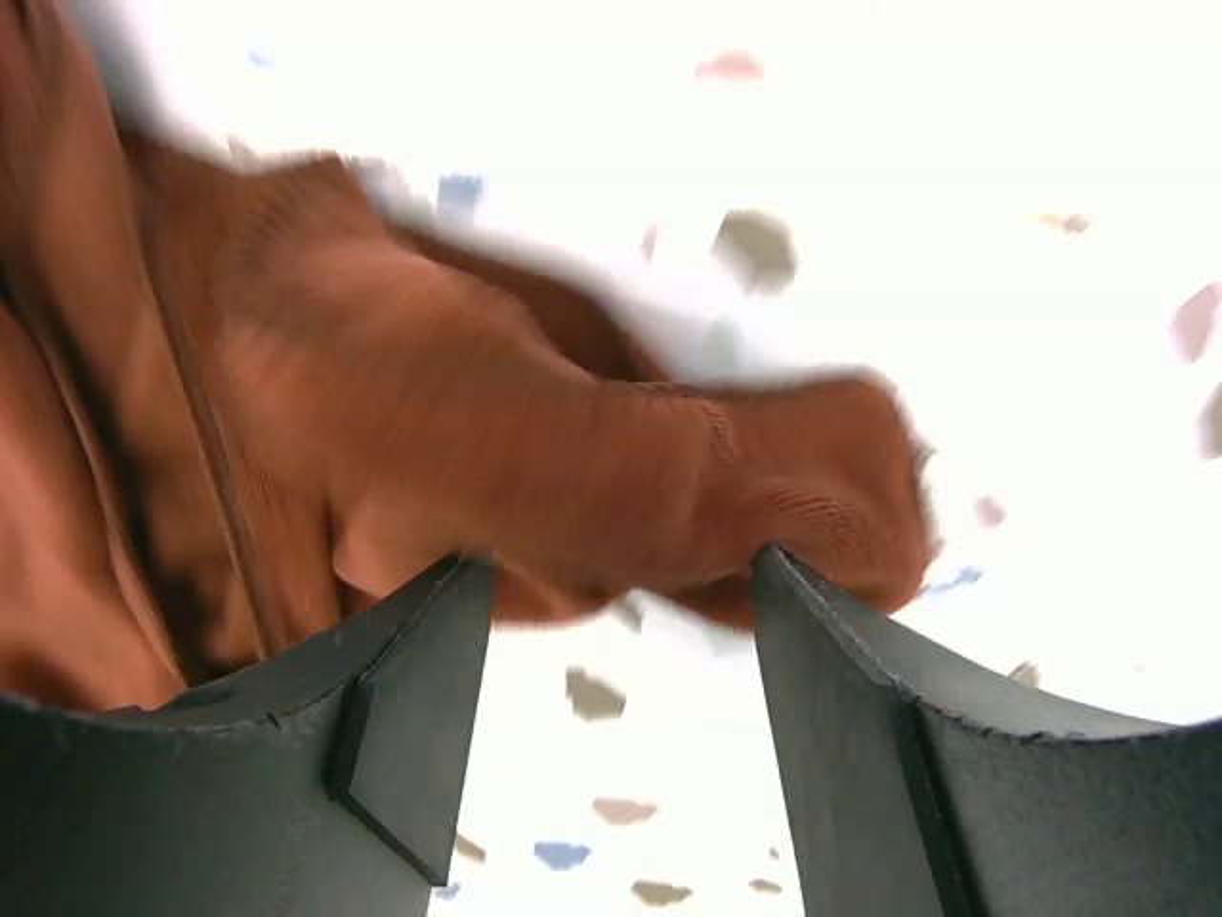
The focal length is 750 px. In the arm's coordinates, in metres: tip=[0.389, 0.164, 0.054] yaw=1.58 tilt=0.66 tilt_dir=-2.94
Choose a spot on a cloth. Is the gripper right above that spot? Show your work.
Cloth: pixel (277, 400)
Spot straight below the gripper: (625, 545)
Error right in the picture ≈ -0.076 m
Error up in the picture ≈ 0.029 m
Picture right, in the arm's axes = (cos(yaw), sin(yaw)) = (cos(1.58), sin(1.58)) = (-0.009, 1.000)
Picture up, in the arm's axes = (-sin(yaw), cos(yaw)) = (-1.000, -0.009)
Move = error right · picture right + error up · picture up = -0.076 · (-0.009, 1.000) + 0.029 · (-1.000, -0.009) = (-0.028, -0.076) m
Goal = tip + move = (0.389, 0.164) + (-0.028, -0.076) = (0.361, 0.088) m
Length of the move = √((-0.028)² + (-0.076)²) = 0.081 m
Lined up (within 0.02 m)? 0.081 ≥ 0.02, so no
